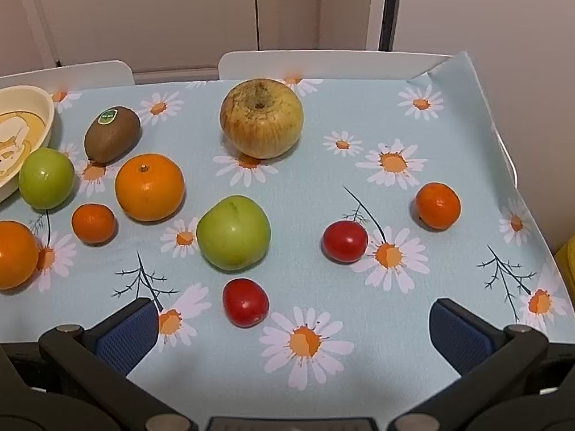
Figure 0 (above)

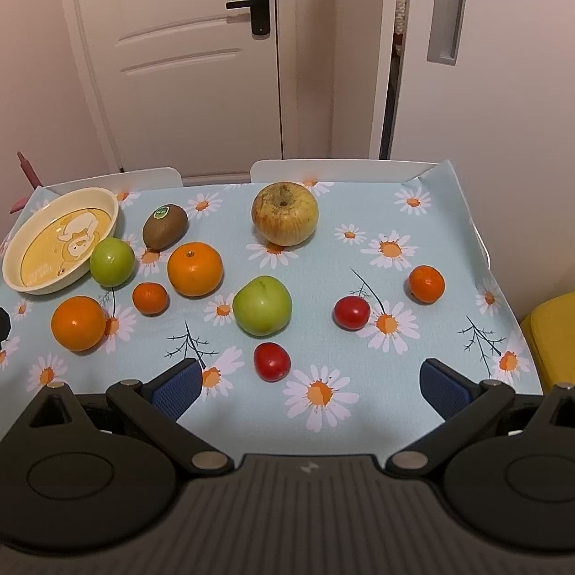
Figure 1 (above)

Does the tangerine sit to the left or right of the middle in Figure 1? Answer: right
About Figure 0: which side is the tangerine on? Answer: right
